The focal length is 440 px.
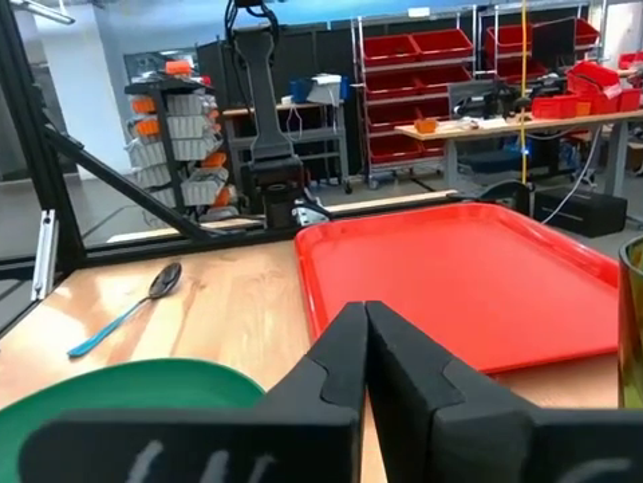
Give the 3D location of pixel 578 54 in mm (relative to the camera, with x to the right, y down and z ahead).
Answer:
(2141, -1561, 3593)

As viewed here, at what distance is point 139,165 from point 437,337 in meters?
2.799

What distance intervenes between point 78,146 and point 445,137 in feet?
6.956

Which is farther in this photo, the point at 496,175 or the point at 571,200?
the point at 496,175

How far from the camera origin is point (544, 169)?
3.715 metres

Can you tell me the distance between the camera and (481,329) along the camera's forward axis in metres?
0.424

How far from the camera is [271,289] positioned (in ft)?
1.881

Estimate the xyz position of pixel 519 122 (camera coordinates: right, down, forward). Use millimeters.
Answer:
(1140, -685, 2494)

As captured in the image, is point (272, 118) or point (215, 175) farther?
point (215, 175)

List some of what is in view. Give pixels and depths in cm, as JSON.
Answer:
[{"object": "tray", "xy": [452, 274], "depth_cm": 55.0}]

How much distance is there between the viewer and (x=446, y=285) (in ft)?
1.717

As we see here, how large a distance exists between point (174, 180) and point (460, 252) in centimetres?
253.3

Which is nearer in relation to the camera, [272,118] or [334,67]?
[272,118]

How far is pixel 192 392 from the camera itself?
1.158ft

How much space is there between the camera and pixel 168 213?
71.6 centimetres

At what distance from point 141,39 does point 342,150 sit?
252.4 centimetres

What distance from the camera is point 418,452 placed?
64mm

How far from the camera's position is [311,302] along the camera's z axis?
0.481 m
